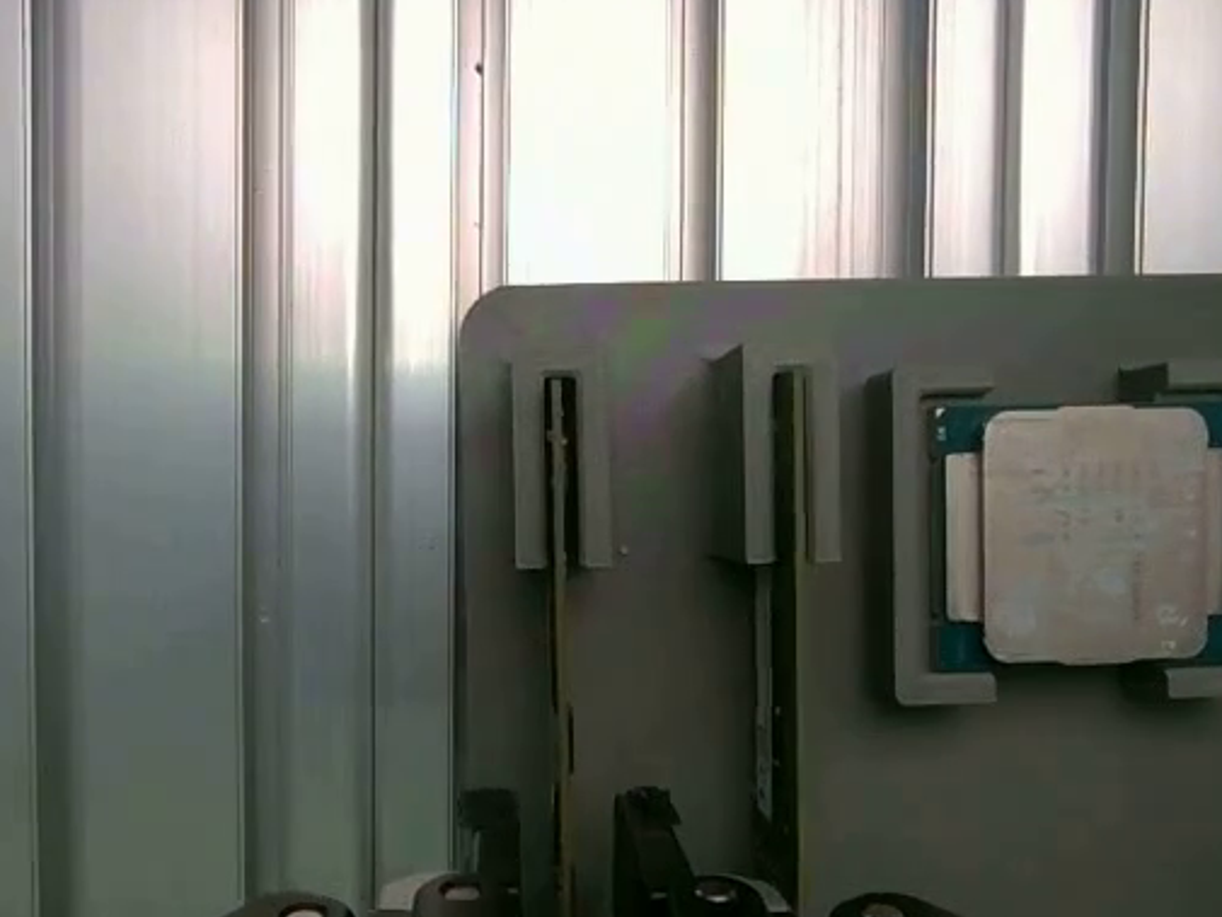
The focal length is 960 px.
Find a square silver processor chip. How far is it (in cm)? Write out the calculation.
Pixel: (1092, 489)
Edge pixels: (1093, 407), (1097, 663)
Apparent span = √((1097 - 1093)² + (663 - 407)²) = 256 px
Real span ≈ 4.3 cm
Distance = focal length · real span / apparent span = 960 · 4.3 / 256 = 16.1 cm
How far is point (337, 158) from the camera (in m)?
0.180
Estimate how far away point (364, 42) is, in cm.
18.0
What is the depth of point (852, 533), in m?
0.173
